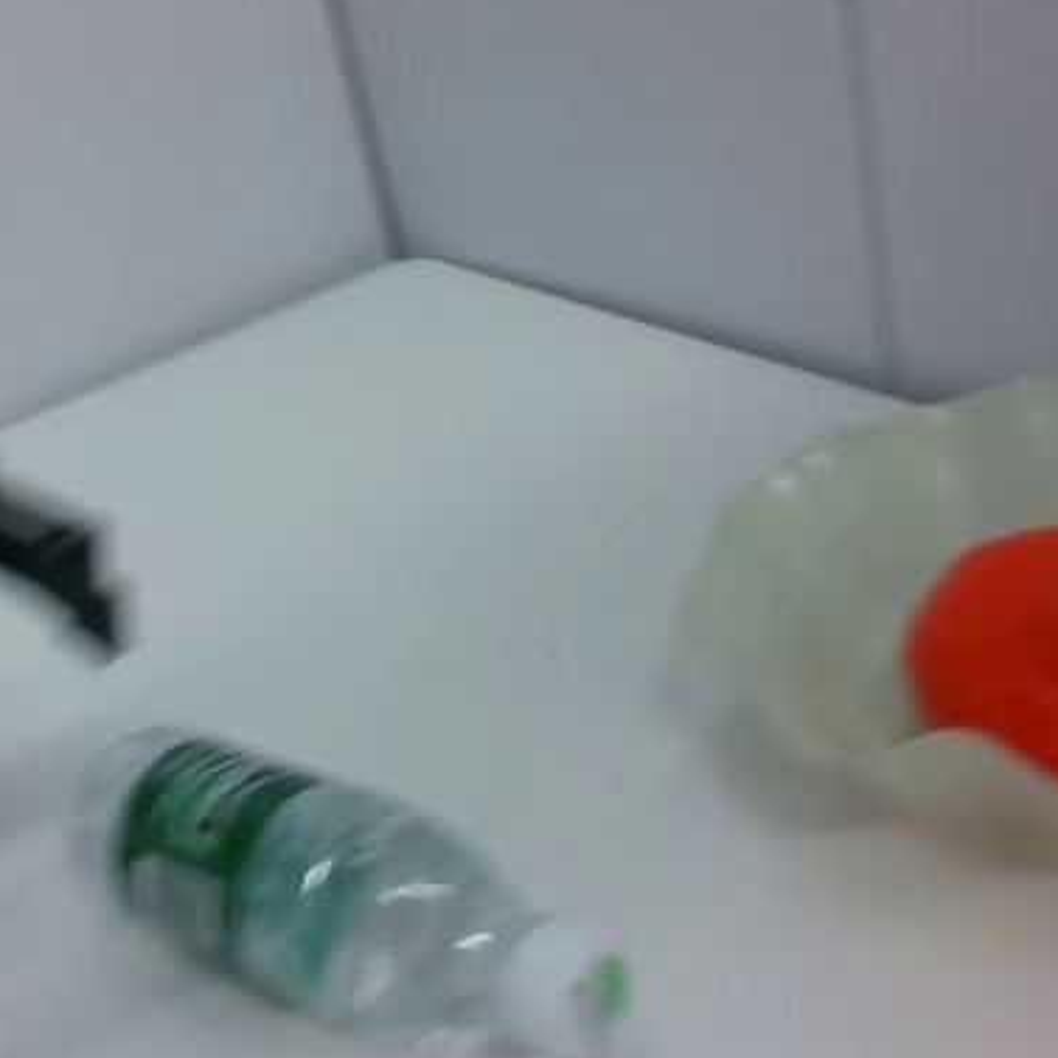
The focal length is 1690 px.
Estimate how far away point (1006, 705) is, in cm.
46.5
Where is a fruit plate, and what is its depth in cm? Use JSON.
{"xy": [823, 557], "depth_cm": 56.4}
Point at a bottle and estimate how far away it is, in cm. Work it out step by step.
Position in the image: (304, 885)
Opposite edges: (304, 1010), (394, 801)
Size in the image = √((394 − 304)² + (1010 − 801)²) = 228 px
True size ≈ 6.2 cm
Depth = focal length × true size ÷ size in the image = 1690 × 6.2 ÷ 228 = 46.0 cm
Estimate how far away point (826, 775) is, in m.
0.52
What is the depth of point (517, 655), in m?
0.62
